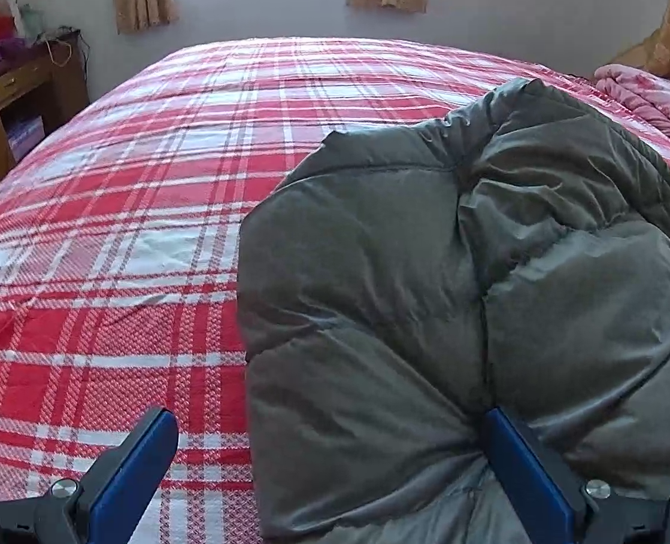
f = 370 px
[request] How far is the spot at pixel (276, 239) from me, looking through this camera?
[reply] 122 millimetres.
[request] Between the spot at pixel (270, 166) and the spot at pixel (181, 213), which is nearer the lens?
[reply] The spot at pixel (181, 213).
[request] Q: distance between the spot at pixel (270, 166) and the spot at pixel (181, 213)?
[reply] 86 millimetres.
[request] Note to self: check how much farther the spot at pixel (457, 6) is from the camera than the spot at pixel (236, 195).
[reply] 1295 millimetres.
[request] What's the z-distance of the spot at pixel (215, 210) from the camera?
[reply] 238 millimetres.
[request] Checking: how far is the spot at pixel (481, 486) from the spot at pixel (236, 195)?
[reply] 232 millimetres.
